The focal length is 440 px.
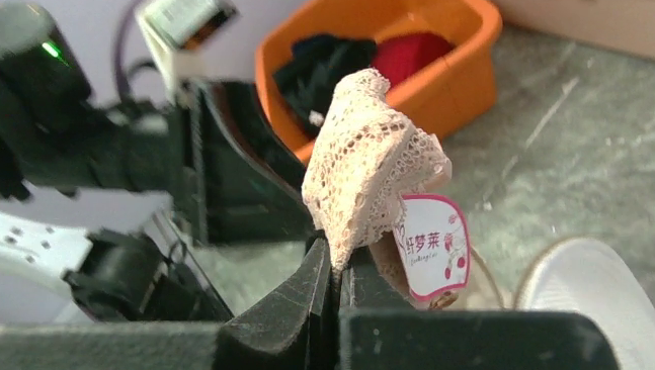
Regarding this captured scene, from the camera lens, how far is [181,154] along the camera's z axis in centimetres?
26.9

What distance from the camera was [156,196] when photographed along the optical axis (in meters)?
0.80

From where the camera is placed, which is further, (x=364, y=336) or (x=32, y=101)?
(x=32, y=101)

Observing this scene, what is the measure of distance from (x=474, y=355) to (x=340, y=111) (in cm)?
10.2

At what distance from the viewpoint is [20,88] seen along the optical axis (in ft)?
0.80

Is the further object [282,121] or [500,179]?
[282,121]

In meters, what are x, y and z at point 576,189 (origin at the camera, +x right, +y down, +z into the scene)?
(0.219, 0.004, 0.368)

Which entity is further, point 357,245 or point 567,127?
point 567,127

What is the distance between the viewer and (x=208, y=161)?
0.862 ft

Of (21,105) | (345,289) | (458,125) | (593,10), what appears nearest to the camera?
(345,289)

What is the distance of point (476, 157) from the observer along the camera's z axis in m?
0.46

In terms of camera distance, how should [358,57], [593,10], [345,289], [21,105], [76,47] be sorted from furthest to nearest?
[76,47] → [358,57] → [593,10] → [21,105] → [345,289]

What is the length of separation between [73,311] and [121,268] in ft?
1.20

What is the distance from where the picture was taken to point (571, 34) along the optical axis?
0.47 m

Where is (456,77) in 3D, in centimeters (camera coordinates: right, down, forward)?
(12.7, -10.6, 42.6)

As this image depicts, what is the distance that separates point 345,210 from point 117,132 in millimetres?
223

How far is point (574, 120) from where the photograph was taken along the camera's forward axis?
16.31 inches

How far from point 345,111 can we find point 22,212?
740 mm

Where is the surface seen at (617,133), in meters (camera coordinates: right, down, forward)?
(0.263, -0.047, 0.378)

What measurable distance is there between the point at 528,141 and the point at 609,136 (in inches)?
2.88

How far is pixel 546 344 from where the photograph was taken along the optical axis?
31mm

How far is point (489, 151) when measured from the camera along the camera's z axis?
1.482ft

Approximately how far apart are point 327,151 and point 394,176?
2.0cm
